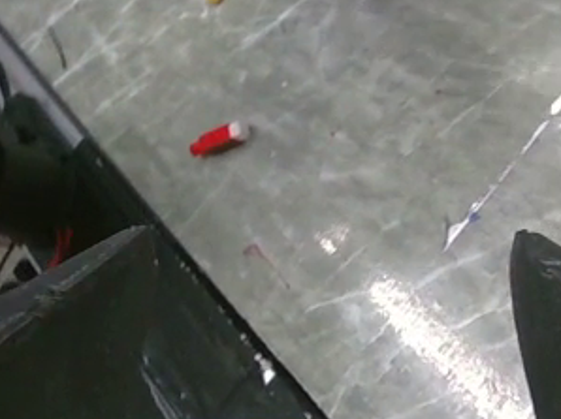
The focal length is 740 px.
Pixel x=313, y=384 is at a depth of 401 mm.
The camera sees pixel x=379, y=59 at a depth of 421 mm.
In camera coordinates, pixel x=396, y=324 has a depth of 382 mm.
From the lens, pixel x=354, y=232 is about 407 mm away.
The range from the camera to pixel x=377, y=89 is 417 mm.
